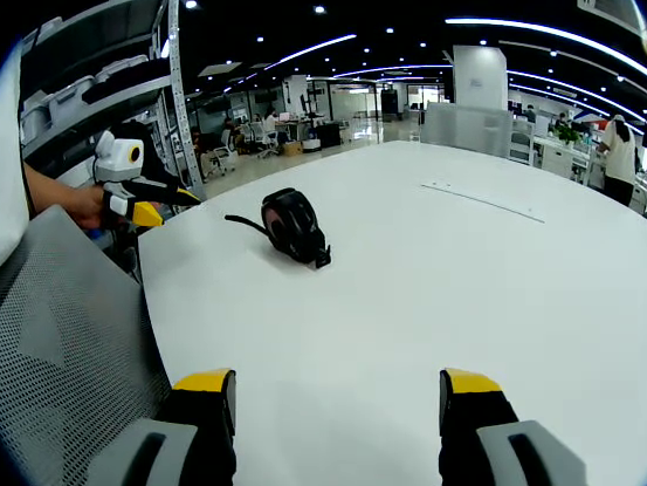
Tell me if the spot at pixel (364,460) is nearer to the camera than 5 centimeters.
Nope
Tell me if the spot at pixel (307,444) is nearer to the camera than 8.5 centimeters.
Nope
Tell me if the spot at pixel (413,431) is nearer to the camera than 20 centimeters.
Yep
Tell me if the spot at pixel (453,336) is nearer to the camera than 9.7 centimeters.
Nope
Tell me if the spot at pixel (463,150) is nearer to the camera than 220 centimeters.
Yep
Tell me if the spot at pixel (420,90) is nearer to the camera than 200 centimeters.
Nope
